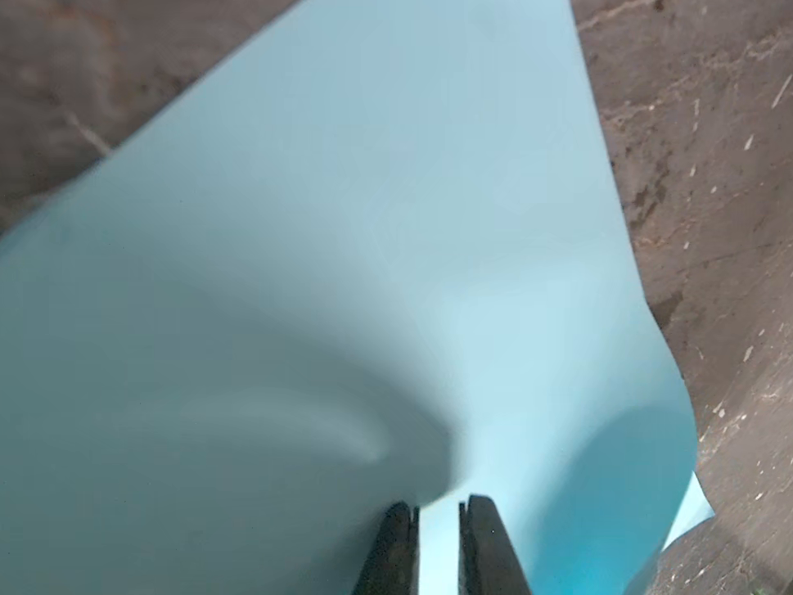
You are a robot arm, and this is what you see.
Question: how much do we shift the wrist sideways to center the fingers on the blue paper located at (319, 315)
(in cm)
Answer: Left 1.5 cm.

